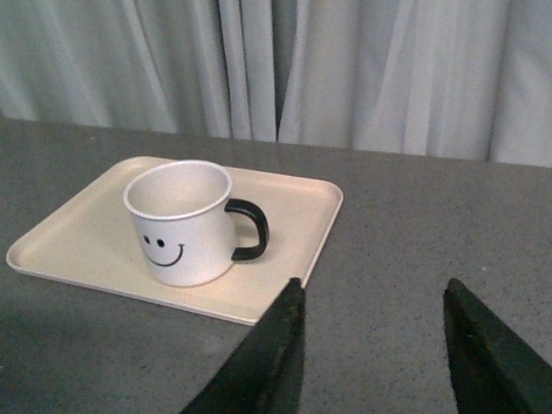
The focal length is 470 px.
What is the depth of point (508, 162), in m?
0.64
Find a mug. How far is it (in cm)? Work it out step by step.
Location: (178, 202)
Endpoints: (177, 162), (219, 276)
Size in the image = √((219 - 177)² + (276 - 162)²) = 121 px
Physical size ≈ 11.8 cm
Depth = focal length · physical size / size in the image = 470 · 11.8 / 121 = 45.8 cm
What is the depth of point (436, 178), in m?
0.61
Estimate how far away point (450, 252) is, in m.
0.48
